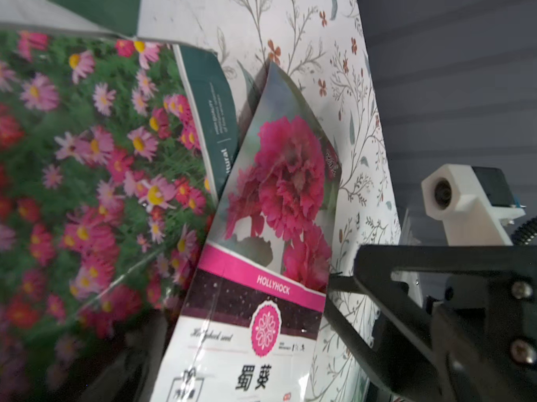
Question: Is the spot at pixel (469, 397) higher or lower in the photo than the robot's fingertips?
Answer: lower

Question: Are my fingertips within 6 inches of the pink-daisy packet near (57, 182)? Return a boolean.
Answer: true

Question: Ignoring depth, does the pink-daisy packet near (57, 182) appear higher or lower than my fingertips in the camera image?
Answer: higher

